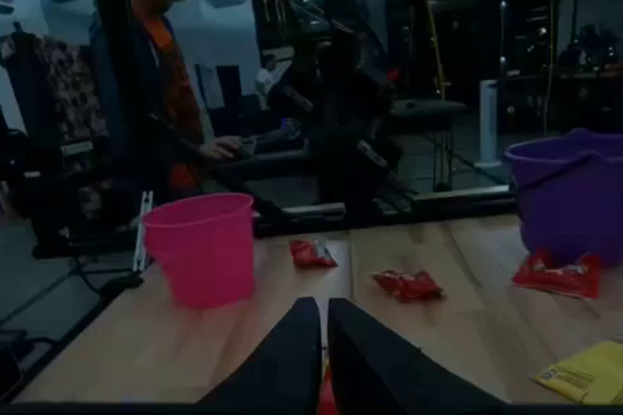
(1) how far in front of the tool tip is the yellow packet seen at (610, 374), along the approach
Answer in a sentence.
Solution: Along the tool axis, the yellow packet seen at (610, 374) sits beyond the tool tip by 164 mm.
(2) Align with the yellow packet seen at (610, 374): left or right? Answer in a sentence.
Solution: To center on the yellow packet seen at (610, 374), the arm must translate right.
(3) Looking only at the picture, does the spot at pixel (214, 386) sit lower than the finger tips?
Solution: Yes.
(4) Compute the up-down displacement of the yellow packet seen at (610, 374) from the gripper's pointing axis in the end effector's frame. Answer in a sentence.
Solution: The gripper's vertical error to the yellow packet seen at (610, 374), expressed in its own frame, is 146 mm down.
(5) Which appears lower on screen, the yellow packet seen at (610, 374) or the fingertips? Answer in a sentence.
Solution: In the image, the yellow packet seen at (610, 374) appears lower than the fingertips.
